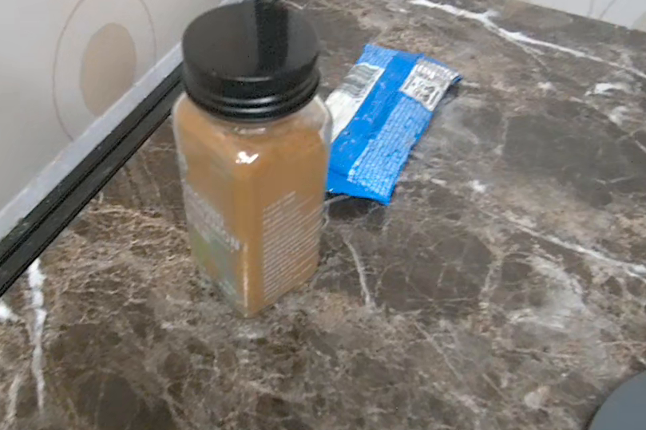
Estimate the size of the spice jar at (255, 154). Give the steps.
True size ≈ 10.6 cm
Edges: (235, 2), (276, 300)
Apparent size = √((276 − 235)² + (300 − 2)²) = 301 px
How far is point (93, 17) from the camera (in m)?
0.329
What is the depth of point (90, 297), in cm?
23.0
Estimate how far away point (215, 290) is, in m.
0.233
